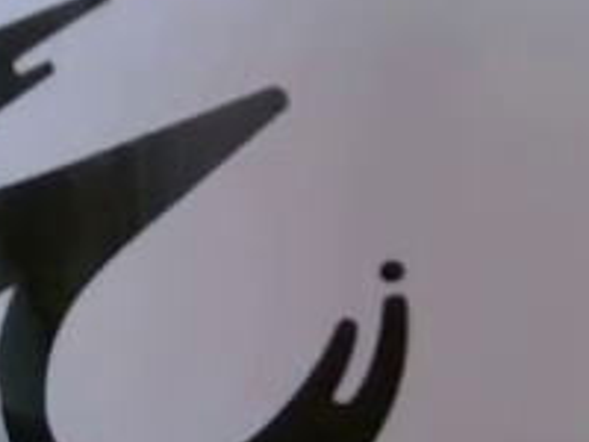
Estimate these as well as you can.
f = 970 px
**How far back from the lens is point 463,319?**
6.4 centimetres

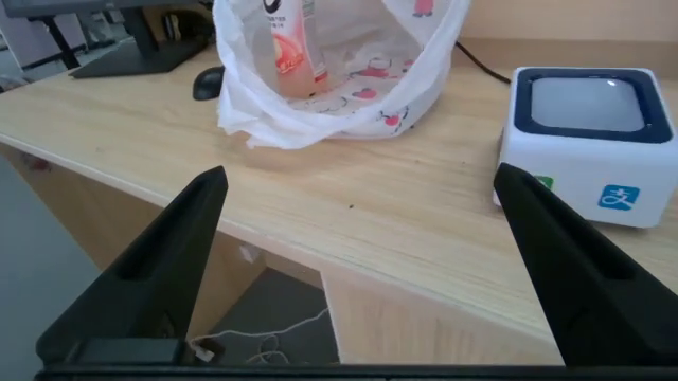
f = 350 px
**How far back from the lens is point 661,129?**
21.3 centimetres

